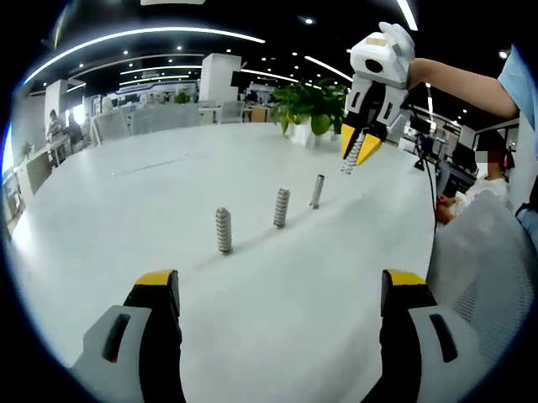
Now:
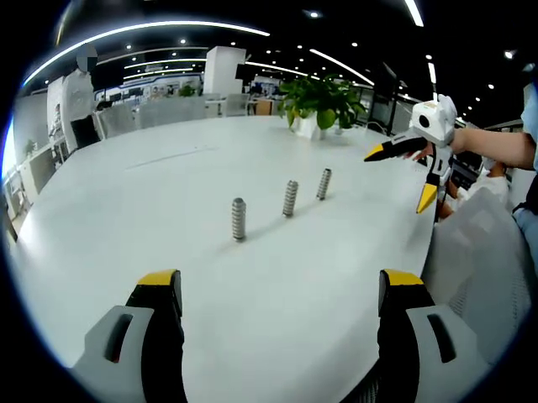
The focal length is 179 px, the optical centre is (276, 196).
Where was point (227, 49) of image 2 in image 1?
[222, 56]
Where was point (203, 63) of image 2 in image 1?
[199, 70]
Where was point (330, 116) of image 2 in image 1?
[325, 121]
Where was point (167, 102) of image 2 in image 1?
[162, 108]
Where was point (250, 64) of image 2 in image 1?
[246, 71]
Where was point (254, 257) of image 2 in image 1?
[242, 271]
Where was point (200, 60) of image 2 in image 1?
[196, 67]
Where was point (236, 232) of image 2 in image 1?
[222, 244]
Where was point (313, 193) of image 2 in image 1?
[305, 202]
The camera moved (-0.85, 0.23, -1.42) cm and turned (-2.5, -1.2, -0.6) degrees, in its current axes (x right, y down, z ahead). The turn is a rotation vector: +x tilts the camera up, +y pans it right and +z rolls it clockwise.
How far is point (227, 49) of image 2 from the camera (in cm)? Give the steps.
Match in image 1: (222, 56)
Lens distortion: too large to triangulate
Depth ≈ 354.6 cm
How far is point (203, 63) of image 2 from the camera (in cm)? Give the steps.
Match in image 1: (199, 70)
Lens distortion: too large to triangulate
Depth ≈ 413.0 cm
